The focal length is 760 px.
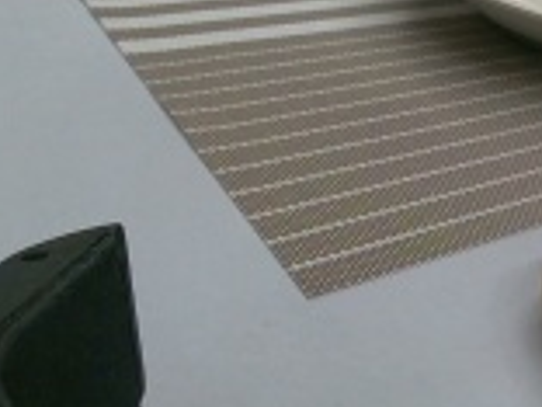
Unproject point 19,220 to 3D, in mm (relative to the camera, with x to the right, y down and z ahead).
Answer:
(-68, 5, 227)

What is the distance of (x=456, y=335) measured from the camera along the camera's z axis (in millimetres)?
191

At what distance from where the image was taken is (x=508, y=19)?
315mm

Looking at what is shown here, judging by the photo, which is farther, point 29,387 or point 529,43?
point 529,43

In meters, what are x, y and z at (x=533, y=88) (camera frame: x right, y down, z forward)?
(0.110, -0.049, 0.307)

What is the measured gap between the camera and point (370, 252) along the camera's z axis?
0.714 ft

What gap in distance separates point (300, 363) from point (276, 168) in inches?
3.32

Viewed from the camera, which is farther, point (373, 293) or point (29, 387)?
point (373, 293)

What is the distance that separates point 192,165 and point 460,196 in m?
0.086

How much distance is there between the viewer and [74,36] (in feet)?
1.062

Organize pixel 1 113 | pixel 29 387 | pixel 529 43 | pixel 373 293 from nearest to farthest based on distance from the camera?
pixel 29 387 → pixel 373 293 → pixel 1 113 → pixel 529 43

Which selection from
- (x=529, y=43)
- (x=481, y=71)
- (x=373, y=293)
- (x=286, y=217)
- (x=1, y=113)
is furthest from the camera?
(x=529, y=43)

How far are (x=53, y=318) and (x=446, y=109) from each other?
0.233 metres

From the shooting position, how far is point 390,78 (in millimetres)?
308

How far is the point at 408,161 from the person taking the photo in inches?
10.10

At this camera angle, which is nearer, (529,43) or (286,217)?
(286,217)

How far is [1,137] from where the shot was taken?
0.262 metres

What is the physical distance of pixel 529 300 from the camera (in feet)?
0.661

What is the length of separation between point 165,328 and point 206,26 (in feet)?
0.594

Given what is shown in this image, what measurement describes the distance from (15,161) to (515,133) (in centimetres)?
17.0

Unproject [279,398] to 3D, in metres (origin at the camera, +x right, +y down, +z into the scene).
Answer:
(0.003, 0.045, 0.175)

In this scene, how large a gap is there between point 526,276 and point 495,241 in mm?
17

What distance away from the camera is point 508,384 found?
0.581ft
